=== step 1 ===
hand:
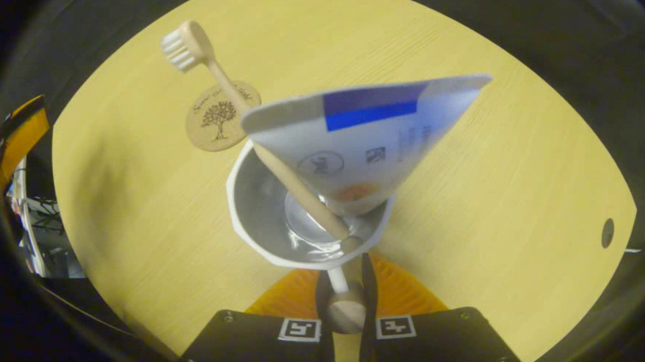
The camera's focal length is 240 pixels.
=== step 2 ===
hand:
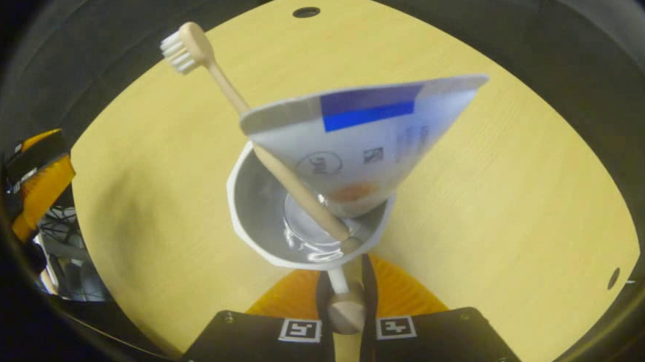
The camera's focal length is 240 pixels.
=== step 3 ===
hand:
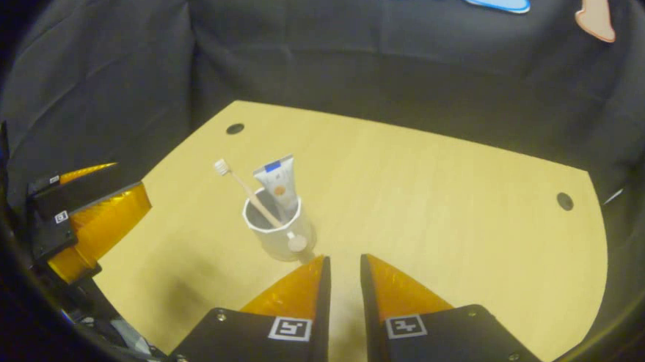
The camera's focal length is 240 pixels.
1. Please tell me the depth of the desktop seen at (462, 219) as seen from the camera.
15.4 in
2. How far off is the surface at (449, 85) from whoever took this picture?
19.3 in
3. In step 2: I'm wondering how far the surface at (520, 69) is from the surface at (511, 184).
13.1 in
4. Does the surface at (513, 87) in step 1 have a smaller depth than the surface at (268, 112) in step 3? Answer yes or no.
Yes
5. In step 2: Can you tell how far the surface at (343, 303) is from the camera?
4.2 in
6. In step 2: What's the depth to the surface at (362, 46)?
13.0 in
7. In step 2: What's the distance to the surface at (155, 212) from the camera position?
10.3 in
